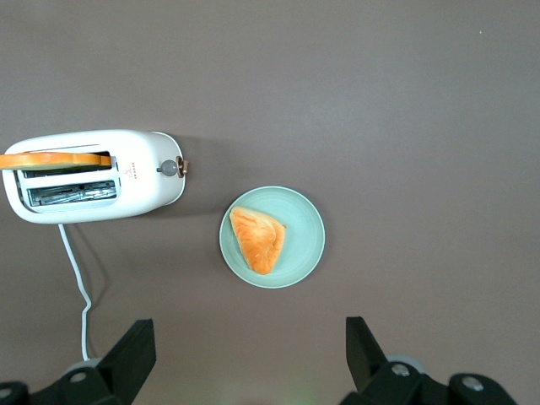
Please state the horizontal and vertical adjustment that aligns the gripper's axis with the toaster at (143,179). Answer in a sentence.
Shift 0.176m left and 0.048m up.
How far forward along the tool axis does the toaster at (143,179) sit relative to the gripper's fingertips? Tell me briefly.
0.312m from the fingertips.
